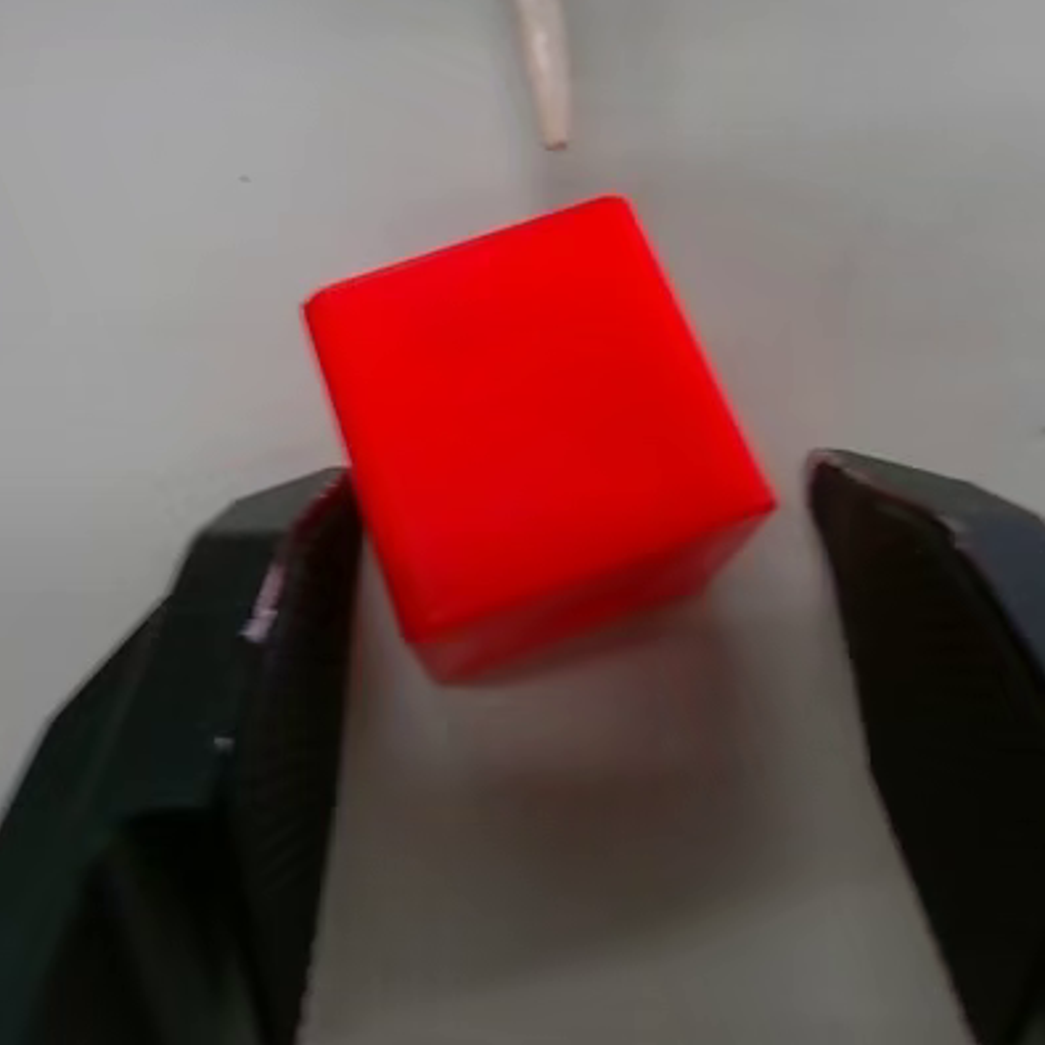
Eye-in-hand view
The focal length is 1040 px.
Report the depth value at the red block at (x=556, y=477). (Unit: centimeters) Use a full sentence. In this image, the depth of the red block at (x=556, y=477) is roughly 7.6 centimeters.
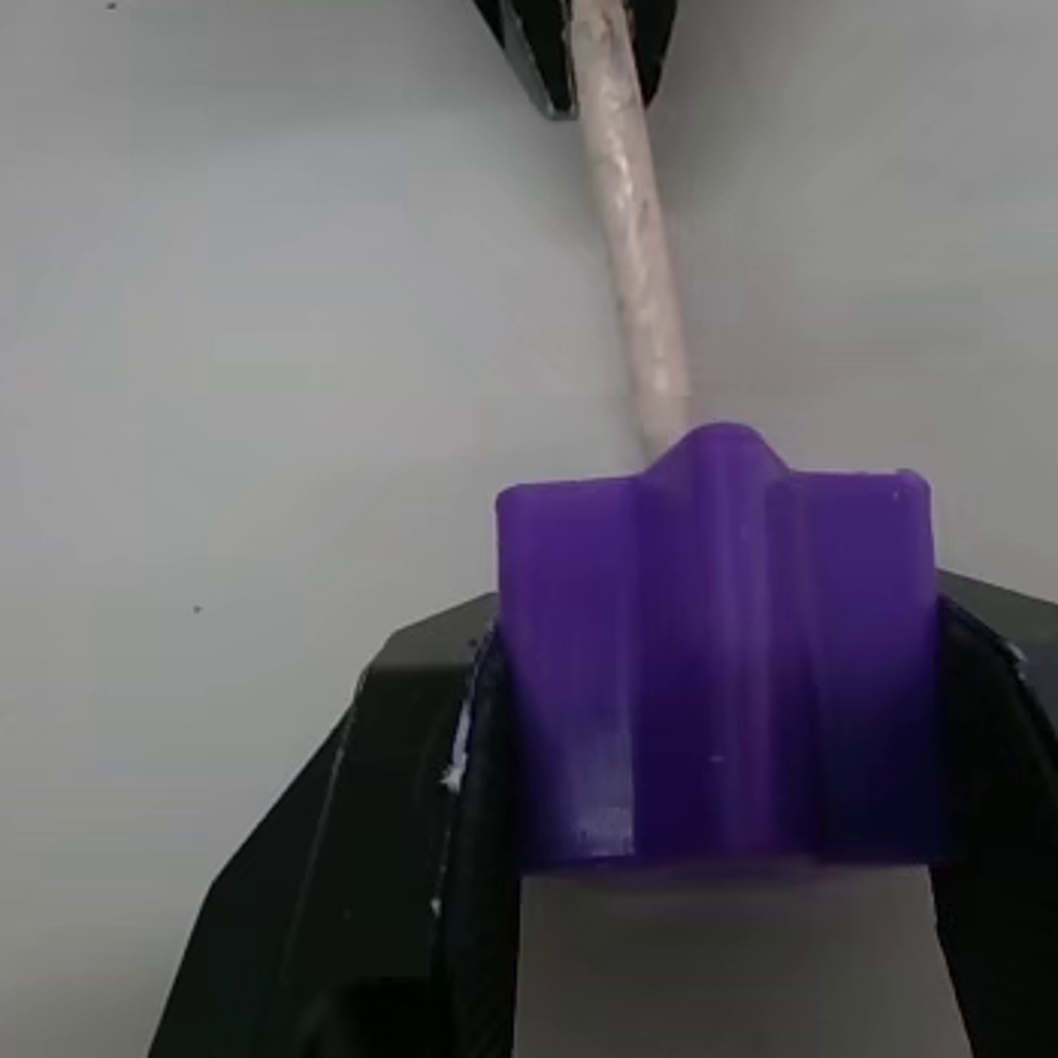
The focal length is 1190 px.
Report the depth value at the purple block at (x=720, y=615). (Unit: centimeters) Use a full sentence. In this image, the depth of the purple block at (x=720, y=615) is roughly 7.7 centimeters.
